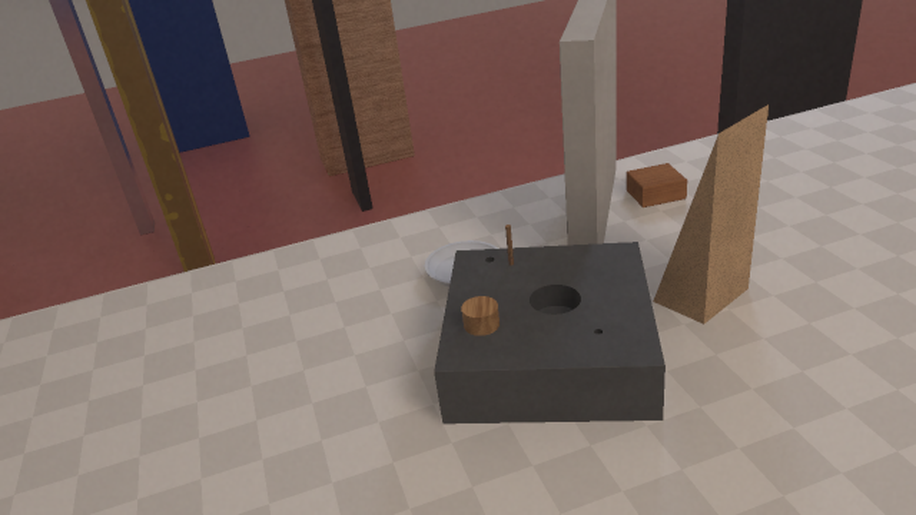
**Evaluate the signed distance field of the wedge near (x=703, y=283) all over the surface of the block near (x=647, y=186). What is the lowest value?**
115 mm

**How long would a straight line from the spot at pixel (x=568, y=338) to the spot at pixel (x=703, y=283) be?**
124 mm

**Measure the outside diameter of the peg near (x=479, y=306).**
25 mm

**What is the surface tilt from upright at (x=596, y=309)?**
90°

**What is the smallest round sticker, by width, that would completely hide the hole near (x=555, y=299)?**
37 mm

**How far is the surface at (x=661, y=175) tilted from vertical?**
90°

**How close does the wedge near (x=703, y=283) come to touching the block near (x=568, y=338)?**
10 mm

